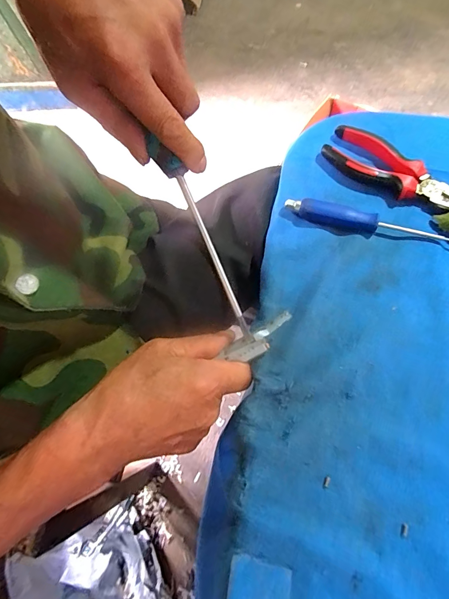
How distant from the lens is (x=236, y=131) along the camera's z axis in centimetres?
131.2

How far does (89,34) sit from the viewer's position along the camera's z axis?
173 millimetres

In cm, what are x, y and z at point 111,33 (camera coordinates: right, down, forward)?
(-6.0, -14.3, 17.2)

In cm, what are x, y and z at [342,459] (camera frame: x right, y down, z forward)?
(9.2, 11.8, 27.9)

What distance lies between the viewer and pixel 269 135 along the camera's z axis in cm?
127.6

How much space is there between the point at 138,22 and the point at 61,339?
0.267 m

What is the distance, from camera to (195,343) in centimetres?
29.9

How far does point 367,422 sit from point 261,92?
1.297 m

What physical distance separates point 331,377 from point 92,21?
0.290 meters

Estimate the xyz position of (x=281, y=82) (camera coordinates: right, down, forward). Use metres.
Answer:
(0.227, -0.858, 1.235)

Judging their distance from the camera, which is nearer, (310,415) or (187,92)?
(187,92)

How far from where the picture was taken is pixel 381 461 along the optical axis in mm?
277

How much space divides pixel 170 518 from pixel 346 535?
2.330 ft

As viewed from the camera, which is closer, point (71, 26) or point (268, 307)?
point (71, 26)

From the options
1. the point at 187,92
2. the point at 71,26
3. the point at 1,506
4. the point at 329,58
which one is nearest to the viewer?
the point at 71,26

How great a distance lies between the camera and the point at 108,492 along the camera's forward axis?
2.236 ft

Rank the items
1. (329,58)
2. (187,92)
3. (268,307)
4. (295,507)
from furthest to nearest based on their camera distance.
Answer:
(329,58) → (268,307) → (295,507) → (187,92)

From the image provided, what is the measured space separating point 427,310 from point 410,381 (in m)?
0.065

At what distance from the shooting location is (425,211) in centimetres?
32.3

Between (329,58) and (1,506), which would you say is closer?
(1,506)

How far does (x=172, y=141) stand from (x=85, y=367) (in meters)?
0.233

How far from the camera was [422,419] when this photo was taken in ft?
0.925

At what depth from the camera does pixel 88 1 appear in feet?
0.554
